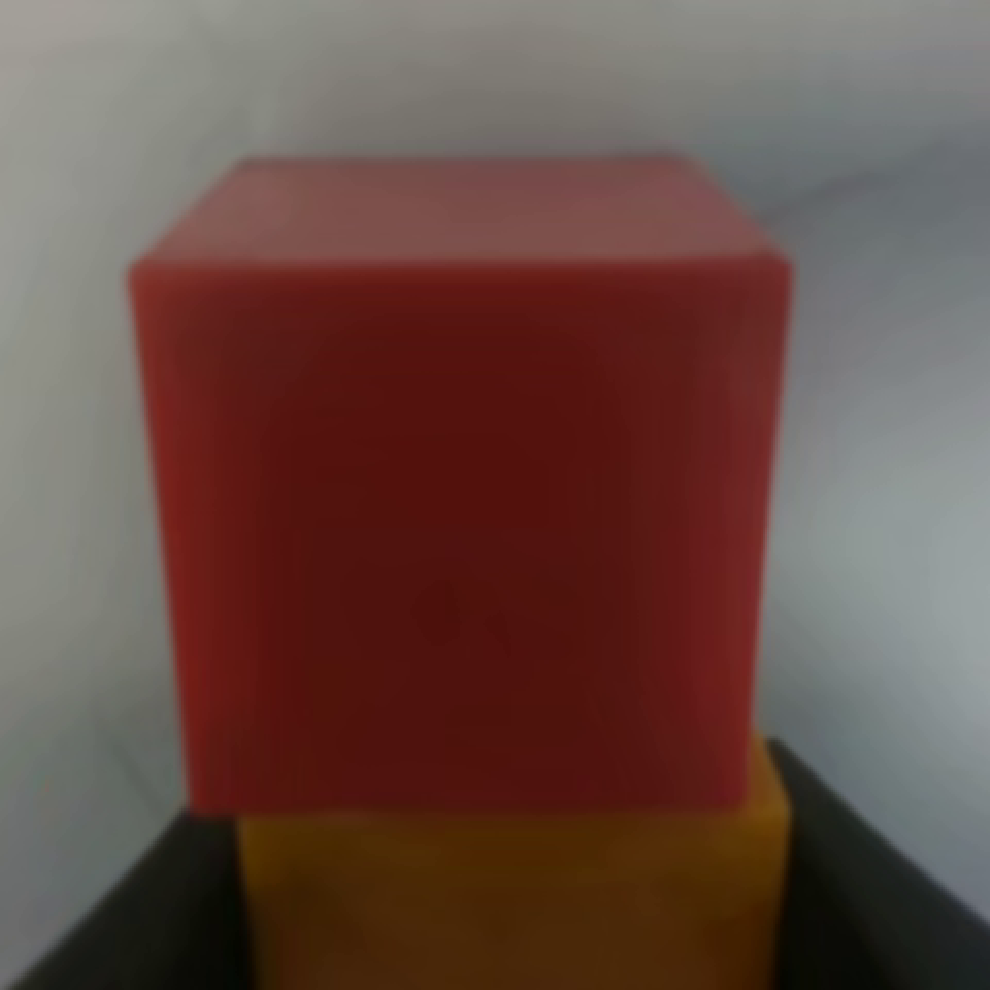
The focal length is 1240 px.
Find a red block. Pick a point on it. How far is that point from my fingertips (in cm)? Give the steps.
Where the fingertips would meet: at (489, 822), depth ≈ 12.0 cm
Red block: at (467, 397), depth ≈ 7.7 cm
Forward = object depth - fingertip depth = 7.7 - 12.0 = -4.3 cm
Right of the fingertips ≈ -0.3 cm
Down from the fingertips ≈ -3.7 cm
Distance = √(forward² + right² + down²) = √((-4.3)² + (-0.3)² + (-3.7)²) = 5.7 cm
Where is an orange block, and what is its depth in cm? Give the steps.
Pixel: (366, 902)
Edge pixels: (251, 927), (784, 863)
Span in pixels = √((784 - 251)² + (927 - 863)²) = 537 px
Physical span ≈ 4.3 cm
Distance = focal length × physical span / span in pixels = 1240 × 4.3 / 537 = 9.9 cm
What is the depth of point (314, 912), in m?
0.100
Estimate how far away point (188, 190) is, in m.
0.111
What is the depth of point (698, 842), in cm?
9.8
